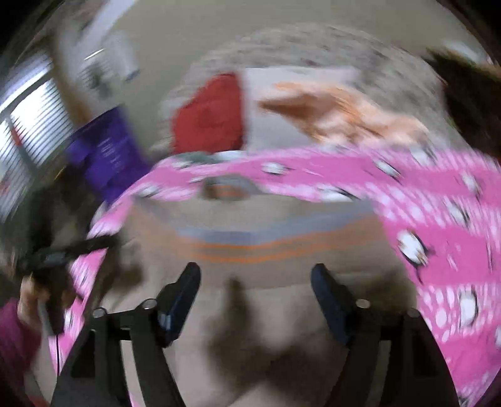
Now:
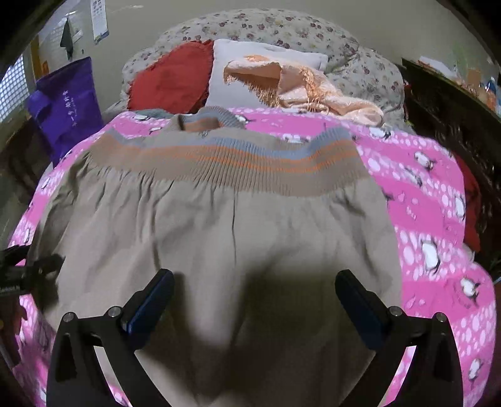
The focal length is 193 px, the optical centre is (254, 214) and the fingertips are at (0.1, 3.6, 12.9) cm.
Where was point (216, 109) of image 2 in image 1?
[237, 176]
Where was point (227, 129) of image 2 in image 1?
[248, 198]
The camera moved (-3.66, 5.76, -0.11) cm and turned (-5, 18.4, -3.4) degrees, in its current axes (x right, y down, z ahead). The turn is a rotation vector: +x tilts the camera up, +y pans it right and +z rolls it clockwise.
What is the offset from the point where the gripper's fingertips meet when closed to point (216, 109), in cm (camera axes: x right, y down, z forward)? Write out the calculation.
In image 1: (237, 176)
Lens distortion: too large to triangulate
Estimated depth: about 19.2 cm
Right of the camera: about -4.3 cm
Down from the camera: about -11.9 cm
From the fingertips = (right, down, depth) - fingertips = (-4.3, -11.9, 19.2) - (0.1, 3.6, 12.9) = (-4.4, -15.5, 6.3) cm
Between the fingers? no
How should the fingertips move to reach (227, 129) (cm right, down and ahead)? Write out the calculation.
In image 1: (248, 198)
Lens distortion: too large to triangulate
Estimated depth: about 18.5 cm
Right of the camera: about -2.7 cm
Down from the camera: about -8.8 cm
From the fingertips = (right, down, depth) - fingertips = (-2.7, -8.8, 18.5) - (0.1, 3.6, 12.9) = (-2.8, -12.4, 5.6) cm
Between the fingers? no
